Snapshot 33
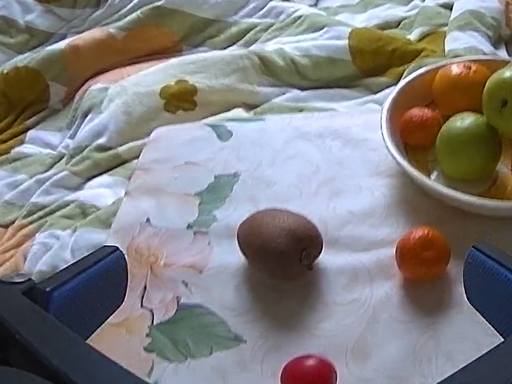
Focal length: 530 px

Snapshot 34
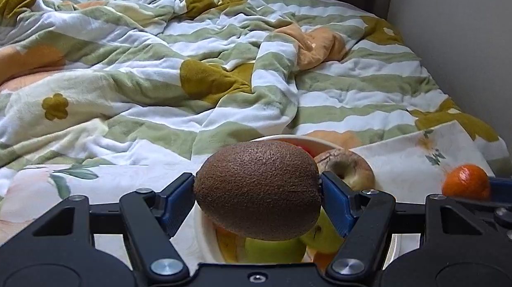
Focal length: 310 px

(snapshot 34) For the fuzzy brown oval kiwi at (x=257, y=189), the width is 0.055 meters.
